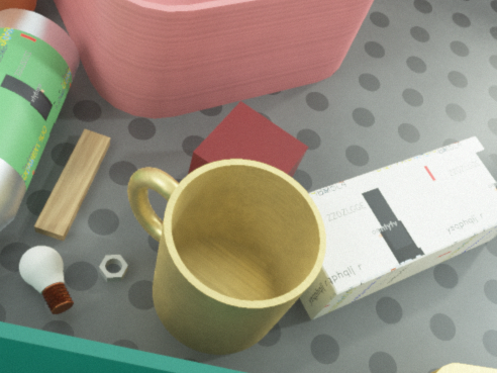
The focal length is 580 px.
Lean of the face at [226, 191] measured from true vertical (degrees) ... 1
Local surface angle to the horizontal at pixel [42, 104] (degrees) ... 58
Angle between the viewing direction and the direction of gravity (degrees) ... 34
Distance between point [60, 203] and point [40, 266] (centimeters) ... 5
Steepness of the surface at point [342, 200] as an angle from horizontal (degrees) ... 0
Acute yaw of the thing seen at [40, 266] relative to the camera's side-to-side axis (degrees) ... 58
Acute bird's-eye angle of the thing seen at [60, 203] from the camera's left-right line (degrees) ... 75
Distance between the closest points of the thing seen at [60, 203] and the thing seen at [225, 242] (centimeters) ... 4
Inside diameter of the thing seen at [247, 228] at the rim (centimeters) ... 7
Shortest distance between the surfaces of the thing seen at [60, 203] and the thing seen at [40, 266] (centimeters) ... 1
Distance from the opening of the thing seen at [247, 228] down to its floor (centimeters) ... 7
